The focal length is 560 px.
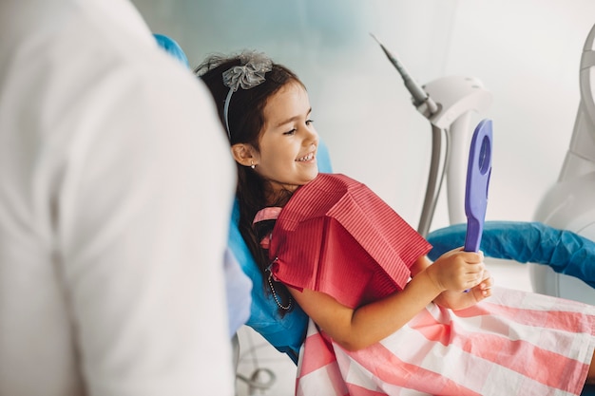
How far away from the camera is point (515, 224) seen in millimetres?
1248

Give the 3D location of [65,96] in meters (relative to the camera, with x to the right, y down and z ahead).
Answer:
(-0.14, -0.06, 0.34)

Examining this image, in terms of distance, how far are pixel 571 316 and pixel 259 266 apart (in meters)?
0.55

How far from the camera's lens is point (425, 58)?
187cm

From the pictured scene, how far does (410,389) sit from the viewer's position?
908mm

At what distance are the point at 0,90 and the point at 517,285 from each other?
72.7 inches

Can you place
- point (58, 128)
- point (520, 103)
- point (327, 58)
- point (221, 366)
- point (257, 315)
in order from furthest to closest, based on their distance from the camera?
point (520, 103), point (327, 58), point (257, 315), point (221, 366), point (58, 128)

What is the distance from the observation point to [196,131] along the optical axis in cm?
37

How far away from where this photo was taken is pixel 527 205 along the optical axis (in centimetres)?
220

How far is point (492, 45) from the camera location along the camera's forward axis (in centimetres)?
195

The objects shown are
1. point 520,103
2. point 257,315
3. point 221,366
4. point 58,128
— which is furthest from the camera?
point 520,103

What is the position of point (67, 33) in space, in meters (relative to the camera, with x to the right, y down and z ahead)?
(-0.15, -0.10, 0.36)

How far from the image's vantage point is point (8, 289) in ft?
1.25

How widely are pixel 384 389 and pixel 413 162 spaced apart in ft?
3.89

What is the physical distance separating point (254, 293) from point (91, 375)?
52 centimetres

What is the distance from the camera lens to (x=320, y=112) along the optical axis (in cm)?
179

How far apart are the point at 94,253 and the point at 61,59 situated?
12 centimetres

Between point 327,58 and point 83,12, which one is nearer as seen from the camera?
point 83,12

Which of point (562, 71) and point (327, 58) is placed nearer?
point (327, 58)

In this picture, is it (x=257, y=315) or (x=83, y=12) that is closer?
(x=83, y=12)

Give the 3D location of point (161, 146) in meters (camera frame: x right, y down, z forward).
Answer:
(-0.08, -0.03, 0.35)

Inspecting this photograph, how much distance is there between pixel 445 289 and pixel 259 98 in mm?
439

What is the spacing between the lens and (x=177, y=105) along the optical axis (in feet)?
1.19
